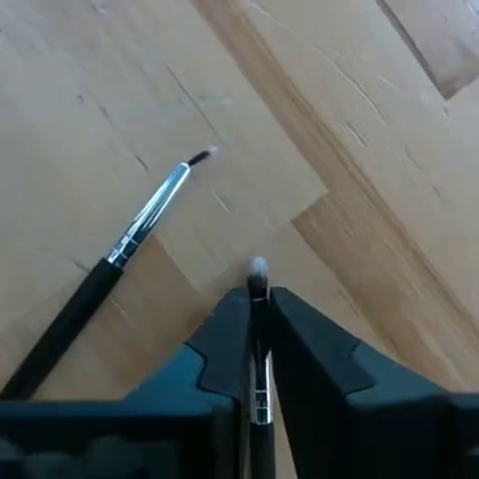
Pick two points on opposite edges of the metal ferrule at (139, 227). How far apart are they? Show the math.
Physical size: about 3.0 cm
Opposite edges: (113, 264), (187, 164)
Apparent size = sqrt((187 - 113)^2 + (264 - 164)^2) = 124 px
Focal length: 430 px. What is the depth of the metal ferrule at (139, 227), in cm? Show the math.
Depth = focal length * physical size / apparent size = 430 * 3.0 / 124 = 10.4 cm
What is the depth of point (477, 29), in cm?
12.0
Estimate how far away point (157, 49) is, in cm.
10.6
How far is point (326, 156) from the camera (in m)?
0.112
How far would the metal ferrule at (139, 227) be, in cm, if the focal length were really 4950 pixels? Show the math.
Depth = focal length * physical size / apparent size = 4950 * 3.0 / 124 = 119.8 cm
